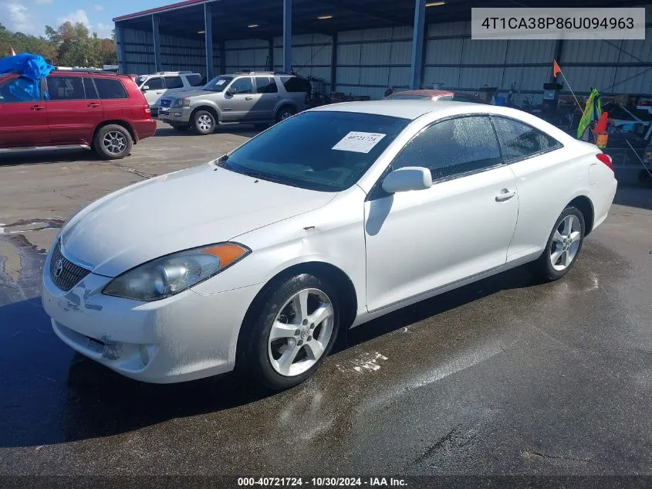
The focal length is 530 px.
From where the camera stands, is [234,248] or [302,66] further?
[302,66]

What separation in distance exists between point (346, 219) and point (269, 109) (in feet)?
49.4

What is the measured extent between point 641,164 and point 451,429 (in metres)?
9.86

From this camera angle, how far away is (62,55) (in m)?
68.9

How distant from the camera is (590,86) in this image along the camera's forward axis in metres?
19.5

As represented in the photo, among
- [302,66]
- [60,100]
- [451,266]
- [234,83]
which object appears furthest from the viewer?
[302,66]

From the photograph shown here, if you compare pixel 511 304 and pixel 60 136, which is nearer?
pixel 511 304

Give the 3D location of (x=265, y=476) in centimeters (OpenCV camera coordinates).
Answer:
(-27, 104, 240)

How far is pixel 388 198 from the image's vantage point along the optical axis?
129 inches

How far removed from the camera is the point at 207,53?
26.2 meters

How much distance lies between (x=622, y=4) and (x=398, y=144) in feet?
61.9

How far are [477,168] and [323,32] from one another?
27168 millimetres

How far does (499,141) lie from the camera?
4109mm

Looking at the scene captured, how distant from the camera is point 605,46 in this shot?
744 inches

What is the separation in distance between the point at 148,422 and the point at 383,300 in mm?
1515

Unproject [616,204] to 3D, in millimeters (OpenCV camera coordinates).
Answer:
(4520, -625, 8297)

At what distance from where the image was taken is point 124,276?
2.60m

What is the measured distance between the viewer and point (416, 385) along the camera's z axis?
3145mm

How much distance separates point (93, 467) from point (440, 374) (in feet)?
6.46

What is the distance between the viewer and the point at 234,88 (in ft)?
54.8

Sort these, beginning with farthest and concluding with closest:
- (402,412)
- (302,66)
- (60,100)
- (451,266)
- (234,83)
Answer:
(302,66) > (234,83) > (60,100) > (451,266) > (402,412)

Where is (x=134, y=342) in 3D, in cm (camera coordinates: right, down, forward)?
(-91, 47, 254)

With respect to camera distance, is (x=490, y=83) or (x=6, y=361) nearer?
(x=6, y=361)
